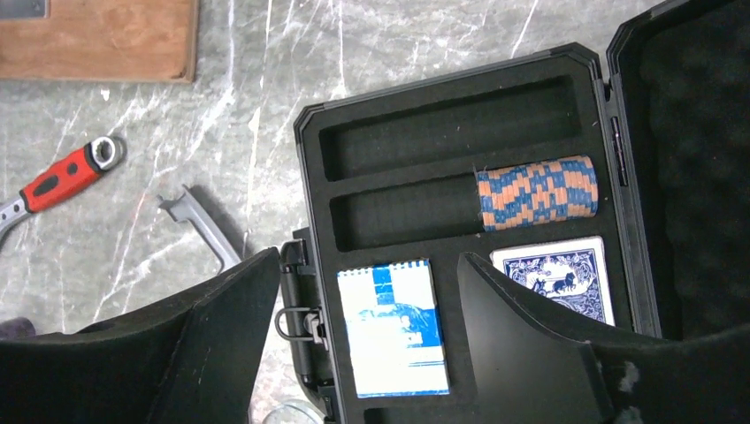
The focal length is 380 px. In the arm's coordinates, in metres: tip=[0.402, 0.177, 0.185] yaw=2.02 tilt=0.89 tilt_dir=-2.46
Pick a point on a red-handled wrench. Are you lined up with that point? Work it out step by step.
Red-handled wrench: at (73, 172)
Going straight down, the gripper lands at: (425, 234)
Offset right in the picture ~ -0.364 m
Offset up in the picture ~ 0.054 m
Picture right, in the arm's axes = (cos(yaw), sin(yaw)) = (cos(2.02), sin(2.02)) = (-0.434, 0.901)
Picture up, in the arm's axes = (-sin(yaw), cos(yaw)) = (-0.901, -0.434)
Move = offset right * picture right + offset up * picture up = -0.364 * (-0.434, 0.901) + 0.054 * (-0.901, -0.434) = (0.109, -0.351) m
Target = tip + move = (0.402, 0.177) + (0.109, -0.351) = (0.511, -0.174) m
Distance to move = sqrt(0.109**2 + (-0.351)**2) = 0.368 m
Lined up (within 0.02 m)? 0.368 >= 0.02, so no
